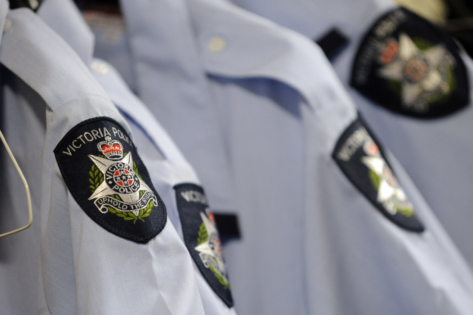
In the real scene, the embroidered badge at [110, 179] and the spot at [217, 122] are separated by 234 mm, point to point.
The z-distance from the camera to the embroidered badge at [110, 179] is 450 mm.
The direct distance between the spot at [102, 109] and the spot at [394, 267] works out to 295 mm.
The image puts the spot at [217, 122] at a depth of 668 mm.
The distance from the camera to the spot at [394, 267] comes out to 582 mm.
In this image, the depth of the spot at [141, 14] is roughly 662 mm.
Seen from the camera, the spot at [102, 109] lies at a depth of 460 mm.
